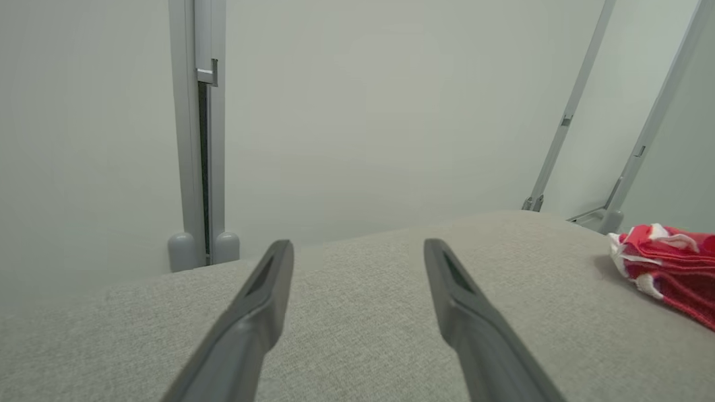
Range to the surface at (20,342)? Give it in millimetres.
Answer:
176 mm
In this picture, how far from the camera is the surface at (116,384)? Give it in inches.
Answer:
6.2 in
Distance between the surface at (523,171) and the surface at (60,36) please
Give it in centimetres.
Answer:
106.7 cm
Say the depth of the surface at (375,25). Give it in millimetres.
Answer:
573 mm
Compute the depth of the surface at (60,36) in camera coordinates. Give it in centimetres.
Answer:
37.9 cm
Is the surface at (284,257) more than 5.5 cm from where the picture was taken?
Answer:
yep
